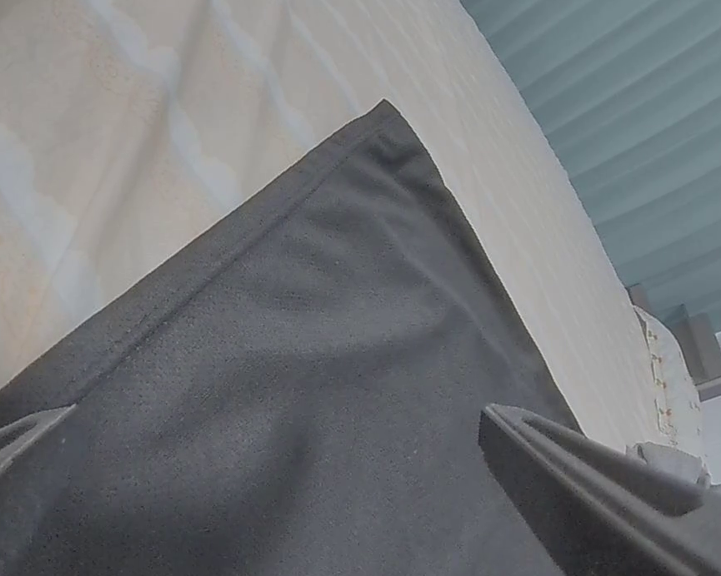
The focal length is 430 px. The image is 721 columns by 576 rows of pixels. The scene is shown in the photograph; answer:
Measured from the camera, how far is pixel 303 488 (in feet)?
0.489

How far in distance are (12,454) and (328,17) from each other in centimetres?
34.8

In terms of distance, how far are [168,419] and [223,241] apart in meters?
0.066

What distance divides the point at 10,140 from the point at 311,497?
0.156 meters

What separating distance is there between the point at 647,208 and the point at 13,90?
180.2 centimetres

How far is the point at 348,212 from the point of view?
219mm

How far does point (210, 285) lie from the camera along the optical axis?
143mm

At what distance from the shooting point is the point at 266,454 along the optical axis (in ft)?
0.464

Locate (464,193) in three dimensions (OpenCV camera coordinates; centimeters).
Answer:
(9.6, -8.3, 39.0)

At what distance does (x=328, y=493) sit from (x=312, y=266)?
0.091m

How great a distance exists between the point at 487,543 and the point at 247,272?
0.207 m

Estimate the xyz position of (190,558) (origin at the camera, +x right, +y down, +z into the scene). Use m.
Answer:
(-0.044, 0.078, 0.108)

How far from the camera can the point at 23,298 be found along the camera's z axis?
0.318ft

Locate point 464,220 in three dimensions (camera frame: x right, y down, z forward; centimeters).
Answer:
(7.9, -4.8, 32.5)

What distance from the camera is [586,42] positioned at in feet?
3.978

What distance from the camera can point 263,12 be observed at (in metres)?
0.229

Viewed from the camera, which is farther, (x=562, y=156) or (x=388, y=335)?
(x=562, y=156)

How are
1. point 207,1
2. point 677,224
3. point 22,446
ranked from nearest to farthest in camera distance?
point 22,446 < point 207,1 < point 677,224

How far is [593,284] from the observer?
843 mm

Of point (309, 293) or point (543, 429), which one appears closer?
point (543, 429)

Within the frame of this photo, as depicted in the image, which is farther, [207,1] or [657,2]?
[657,2]

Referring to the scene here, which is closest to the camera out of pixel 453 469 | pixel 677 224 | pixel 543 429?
pixel 543 429

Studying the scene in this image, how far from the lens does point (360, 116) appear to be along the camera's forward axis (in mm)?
281
